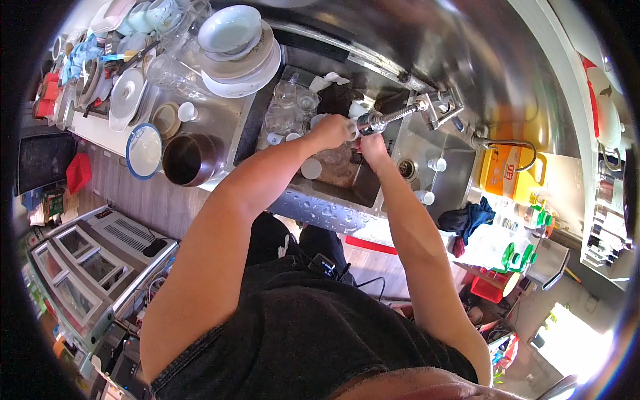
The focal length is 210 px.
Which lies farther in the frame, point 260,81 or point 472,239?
point 472,239

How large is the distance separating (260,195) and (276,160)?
0.068m

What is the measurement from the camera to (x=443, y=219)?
70.5 cm

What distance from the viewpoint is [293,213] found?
54.9 centimetres

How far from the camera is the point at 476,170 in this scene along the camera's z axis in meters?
0.651

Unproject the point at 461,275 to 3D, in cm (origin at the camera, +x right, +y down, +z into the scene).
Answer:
(188.4, 111.0, 225.1)

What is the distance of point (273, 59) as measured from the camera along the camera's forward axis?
43.1 centimetres

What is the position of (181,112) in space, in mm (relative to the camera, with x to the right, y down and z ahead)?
(-368, -211, 396)

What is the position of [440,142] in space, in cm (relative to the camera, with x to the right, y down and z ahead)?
(50.8, -23.7, 79.6)

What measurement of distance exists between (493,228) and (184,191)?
74.06 inches

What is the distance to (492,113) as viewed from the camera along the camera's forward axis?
58.8 cm

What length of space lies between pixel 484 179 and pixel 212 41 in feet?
3.098

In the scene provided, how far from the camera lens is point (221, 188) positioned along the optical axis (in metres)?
0.275

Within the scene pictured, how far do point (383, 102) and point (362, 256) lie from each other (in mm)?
1275

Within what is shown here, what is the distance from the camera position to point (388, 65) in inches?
19.70

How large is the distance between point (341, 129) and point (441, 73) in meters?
0.378

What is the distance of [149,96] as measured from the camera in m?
0.393

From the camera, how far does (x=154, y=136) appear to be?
41.0 cm

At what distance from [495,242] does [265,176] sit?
39.80 inches
